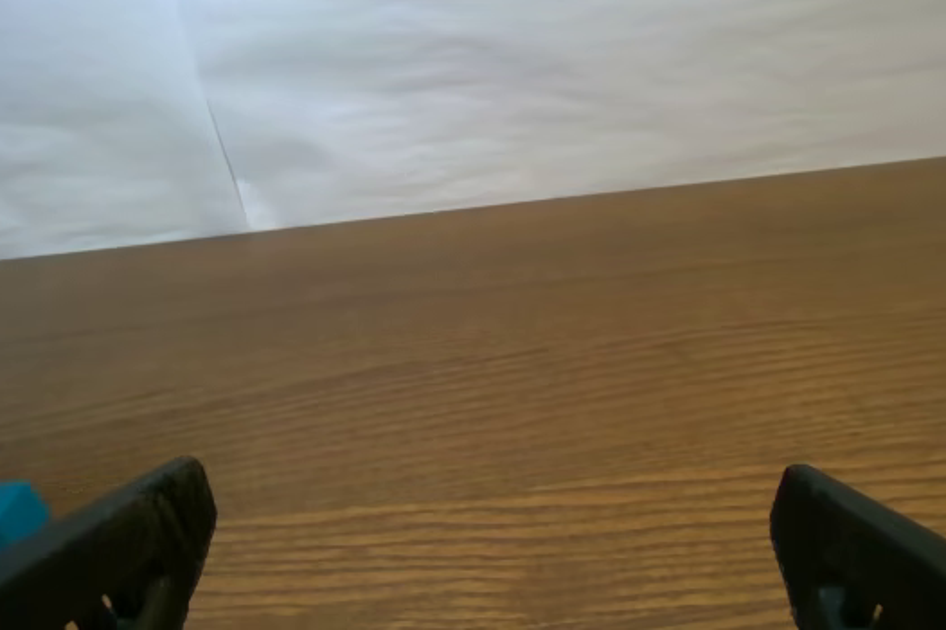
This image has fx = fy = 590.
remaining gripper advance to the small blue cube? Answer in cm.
13.7 centimetres

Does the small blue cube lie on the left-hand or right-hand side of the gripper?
Left

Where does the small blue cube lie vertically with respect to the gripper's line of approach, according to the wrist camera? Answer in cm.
Down: 15.9 centimetres

